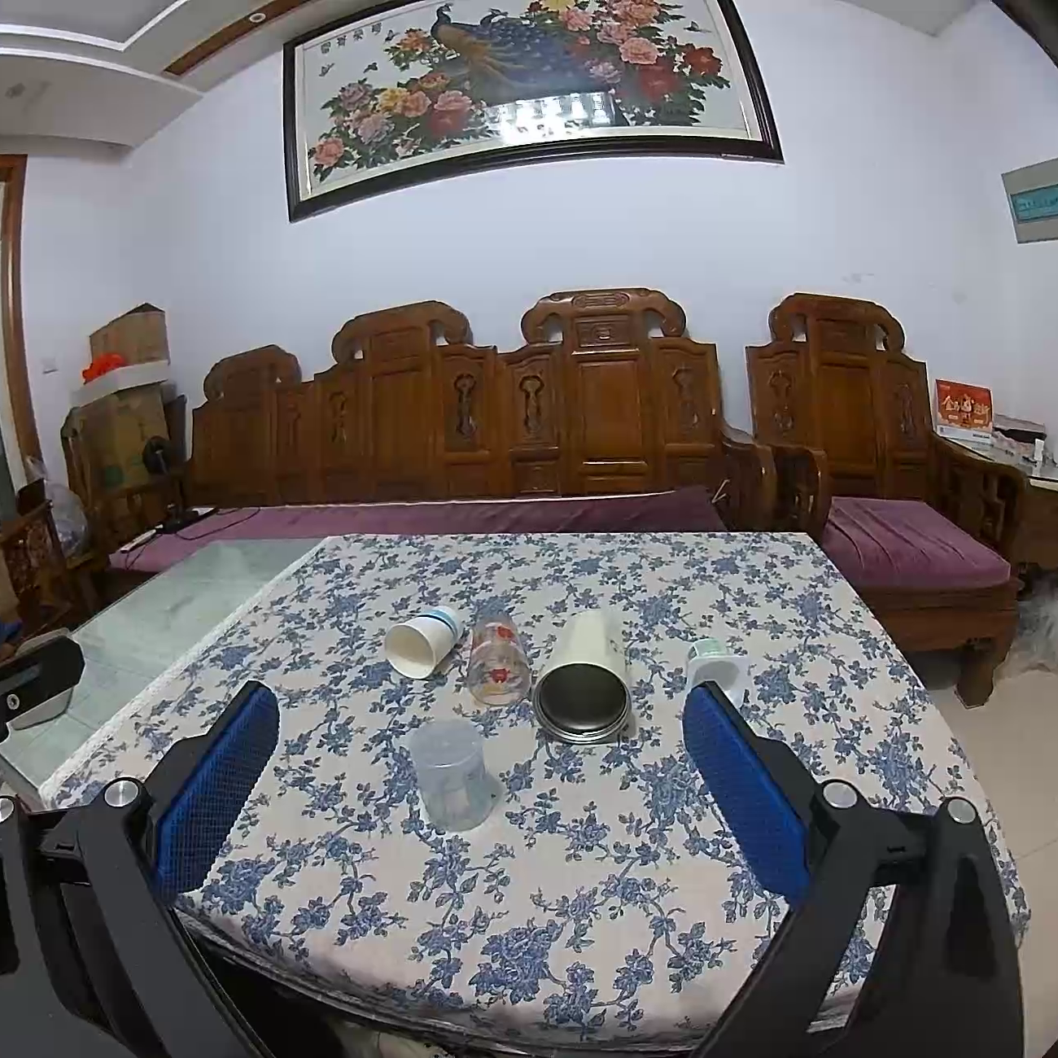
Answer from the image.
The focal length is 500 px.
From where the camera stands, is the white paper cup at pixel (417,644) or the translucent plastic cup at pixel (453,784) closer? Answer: It looks like the translucent plastic cup is nearer.
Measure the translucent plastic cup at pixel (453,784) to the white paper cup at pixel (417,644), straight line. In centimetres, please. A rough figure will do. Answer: They're about 24 cm apart.
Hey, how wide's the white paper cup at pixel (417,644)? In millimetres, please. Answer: 62 mm wide.
